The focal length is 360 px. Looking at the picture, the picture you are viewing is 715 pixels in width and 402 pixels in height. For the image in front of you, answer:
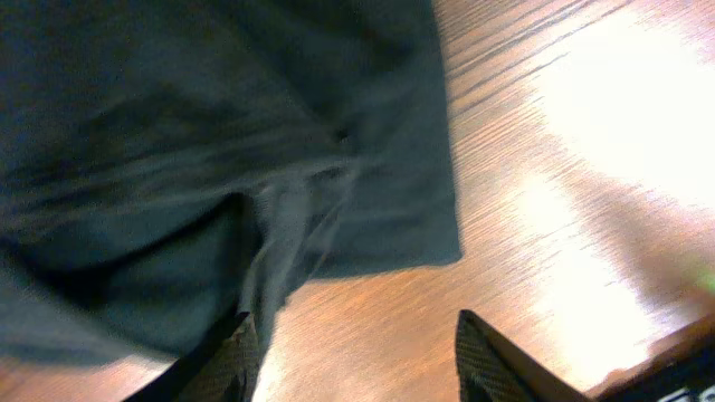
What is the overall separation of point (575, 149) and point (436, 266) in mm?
112

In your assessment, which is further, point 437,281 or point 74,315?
point 437,281

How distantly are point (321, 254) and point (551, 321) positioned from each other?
0.193 meters

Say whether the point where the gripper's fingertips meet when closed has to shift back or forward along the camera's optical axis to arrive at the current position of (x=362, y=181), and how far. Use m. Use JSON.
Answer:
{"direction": "forward", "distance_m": 0.106}

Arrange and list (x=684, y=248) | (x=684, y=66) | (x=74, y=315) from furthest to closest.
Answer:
(x=684, y=248), (x=684, y=66), (x=74, y=315)

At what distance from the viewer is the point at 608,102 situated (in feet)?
0.688

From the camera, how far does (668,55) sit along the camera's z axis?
203 mm

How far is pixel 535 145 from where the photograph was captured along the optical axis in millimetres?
215

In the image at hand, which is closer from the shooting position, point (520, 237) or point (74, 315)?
point (74, 315)

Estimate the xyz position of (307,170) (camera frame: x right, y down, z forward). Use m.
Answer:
(-0.026, -0.015, 0.179)

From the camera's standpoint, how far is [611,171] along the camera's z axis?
230mm

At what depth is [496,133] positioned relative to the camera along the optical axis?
208mm

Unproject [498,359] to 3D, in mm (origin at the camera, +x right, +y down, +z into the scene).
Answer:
(26, 29, 67)

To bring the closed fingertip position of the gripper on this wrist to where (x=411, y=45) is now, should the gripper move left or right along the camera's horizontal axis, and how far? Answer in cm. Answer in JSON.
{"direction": "right", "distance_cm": 2.7}

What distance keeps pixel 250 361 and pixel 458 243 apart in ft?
0.555

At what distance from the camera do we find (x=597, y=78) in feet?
0.666

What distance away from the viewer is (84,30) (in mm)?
151

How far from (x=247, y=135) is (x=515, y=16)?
0.483ft

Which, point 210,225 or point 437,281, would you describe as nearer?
point 210,225

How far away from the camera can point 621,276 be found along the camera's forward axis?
27.1 cm

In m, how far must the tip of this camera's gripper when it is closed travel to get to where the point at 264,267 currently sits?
0.112

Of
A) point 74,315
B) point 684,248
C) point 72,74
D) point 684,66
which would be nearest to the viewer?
point 72,74

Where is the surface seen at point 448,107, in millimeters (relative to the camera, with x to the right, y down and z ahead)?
(48, -51, 198)

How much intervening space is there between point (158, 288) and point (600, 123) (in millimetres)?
266

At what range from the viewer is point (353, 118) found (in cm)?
18.8

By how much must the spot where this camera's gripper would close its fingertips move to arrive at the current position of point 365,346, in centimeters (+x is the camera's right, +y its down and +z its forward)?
(0.5, 7.1, 16.7)

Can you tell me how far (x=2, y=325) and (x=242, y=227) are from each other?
4.98 inches
